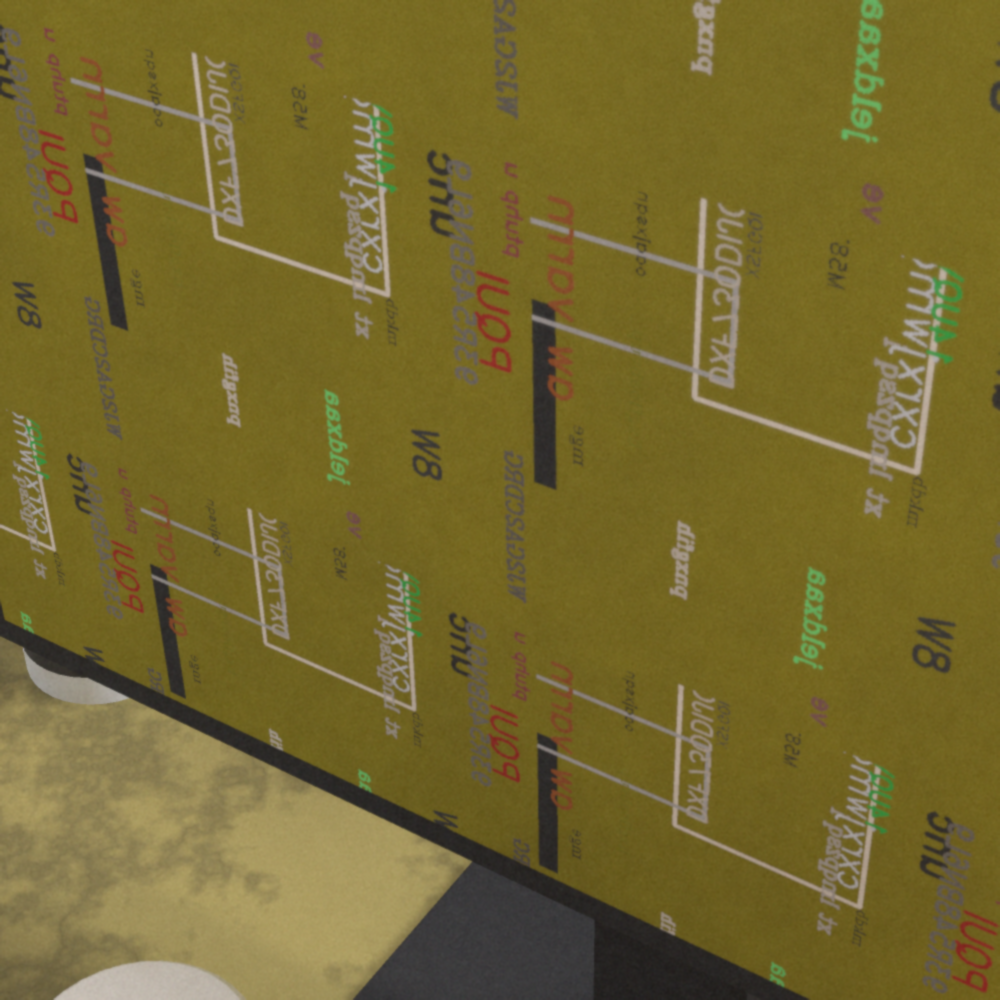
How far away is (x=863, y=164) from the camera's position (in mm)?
431

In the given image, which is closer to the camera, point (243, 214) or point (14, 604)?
point (243, 214)

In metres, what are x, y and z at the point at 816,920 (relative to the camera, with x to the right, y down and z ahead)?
(0.090, 0.119, 0.572)

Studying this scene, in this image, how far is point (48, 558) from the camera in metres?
0.696

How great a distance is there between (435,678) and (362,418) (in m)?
0.091

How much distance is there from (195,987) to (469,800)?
118 millimetres

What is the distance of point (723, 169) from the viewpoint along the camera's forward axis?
1.483 feet

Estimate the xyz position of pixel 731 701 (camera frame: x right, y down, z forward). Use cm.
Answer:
(6.2, 5.4, 54.3)

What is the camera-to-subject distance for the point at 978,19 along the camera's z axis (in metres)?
0.399

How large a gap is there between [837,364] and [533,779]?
199mm

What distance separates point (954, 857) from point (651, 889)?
11.0 cm

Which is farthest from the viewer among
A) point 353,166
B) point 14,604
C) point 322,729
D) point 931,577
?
point 14,604

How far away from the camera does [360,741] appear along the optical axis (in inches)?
25.61

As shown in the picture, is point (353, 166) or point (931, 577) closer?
point (931, 577)

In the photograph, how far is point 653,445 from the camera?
509 millimetres

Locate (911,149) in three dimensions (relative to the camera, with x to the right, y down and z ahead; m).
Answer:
(0.086, -0.073, 0.423)

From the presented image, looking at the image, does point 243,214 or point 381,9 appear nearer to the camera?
point 381,9

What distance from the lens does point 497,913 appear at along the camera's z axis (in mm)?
736

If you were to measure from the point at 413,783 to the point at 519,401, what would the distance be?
170 mm

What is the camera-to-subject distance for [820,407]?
47.3cm

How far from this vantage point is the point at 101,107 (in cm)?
55.7

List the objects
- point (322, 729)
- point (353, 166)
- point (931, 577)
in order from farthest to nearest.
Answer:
point (322, 729), point (353, 166), point (931, 577)

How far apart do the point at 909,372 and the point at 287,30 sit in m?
0.177
